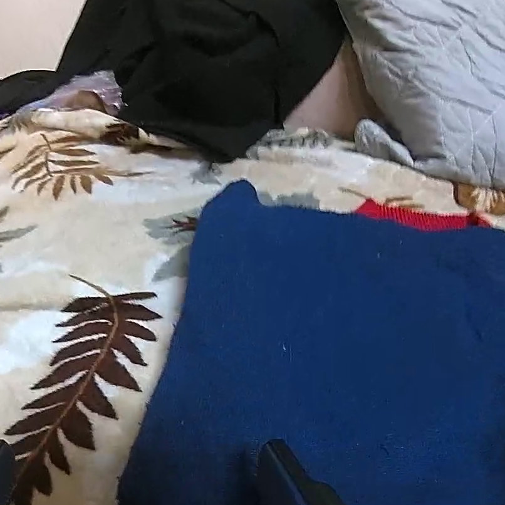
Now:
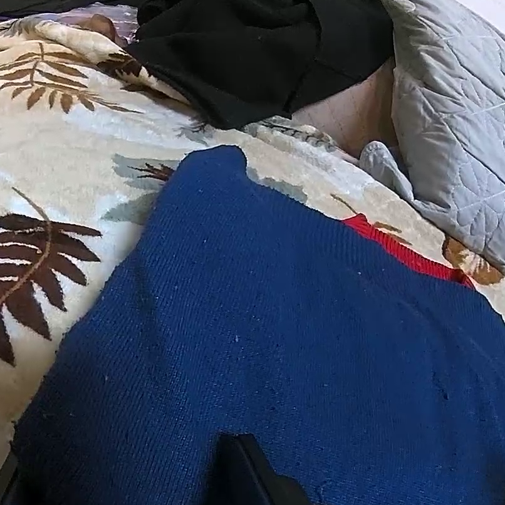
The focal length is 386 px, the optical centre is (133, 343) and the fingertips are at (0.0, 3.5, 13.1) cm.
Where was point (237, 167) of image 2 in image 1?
[250, 198]
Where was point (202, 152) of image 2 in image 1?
[216, 197]
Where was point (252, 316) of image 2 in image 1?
[294, 326]
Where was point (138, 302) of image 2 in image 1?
[198, 342]
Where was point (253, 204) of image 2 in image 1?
[272, 227]
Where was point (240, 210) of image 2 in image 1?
[262, 236]
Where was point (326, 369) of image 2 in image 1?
[362, 351]
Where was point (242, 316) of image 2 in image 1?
[285, 328]
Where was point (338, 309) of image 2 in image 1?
[362, 296]
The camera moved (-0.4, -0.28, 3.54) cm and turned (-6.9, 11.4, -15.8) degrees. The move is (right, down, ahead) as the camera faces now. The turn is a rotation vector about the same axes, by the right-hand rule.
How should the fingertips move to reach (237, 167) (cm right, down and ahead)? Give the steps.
In image 1: (250, 198)
Lens distortion: too large to triangulate
Depth: about 22.2 cm
Right of the camera: about 6.6 cm
Down from the camera: about -11.2 cm
Offset = (right, down, depth) - fingertips = (6.6, -11.2, 22.2) - (0.0, 3.5, 13.1) = (6.6, -14.7, 9.1) cm
Is that point where the fingertips would close? no
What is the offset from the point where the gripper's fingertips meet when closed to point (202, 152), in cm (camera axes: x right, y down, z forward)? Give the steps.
In image 1: (216, 197)
Lens distortion: too large to triangulate
Depth: about 21.0 cm
Right of the camera: about 4.1 cm
Down from the camera: about -11.5 cm
Offset = (right, down, depth) - fingertips = (4.1, -11.5, 21.0) - (0.0, 3.5, 13.1) = (4.1, -15.0, 7.9) cm
Is that point where the fingertips would close? no
